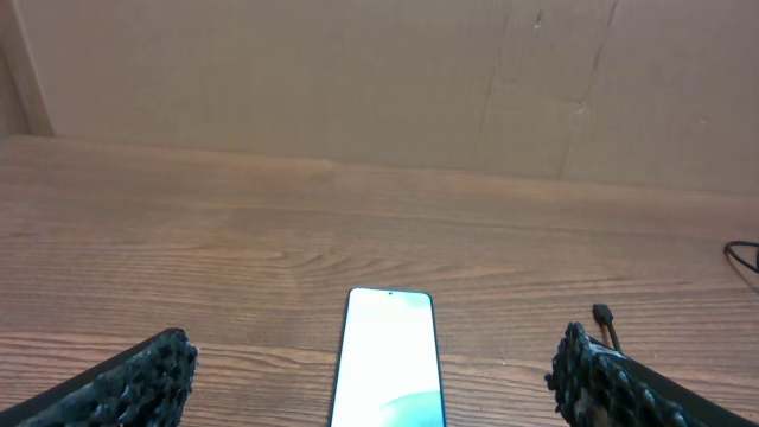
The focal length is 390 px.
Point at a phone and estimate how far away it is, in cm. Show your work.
Pixel: (388, 381)
Edge pixels: (339, 357), (438, 357)
Apparent size = 438 - 339 = 99 px
Actual size ≈ 7.4 cm
Distance from the camera = focal length × actual size / apparent size = 390 × 7.4 / 99 = 29.2 cm
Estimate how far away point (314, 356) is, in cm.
29.3
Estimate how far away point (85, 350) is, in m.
0.280
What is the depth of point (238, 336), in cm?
30.2
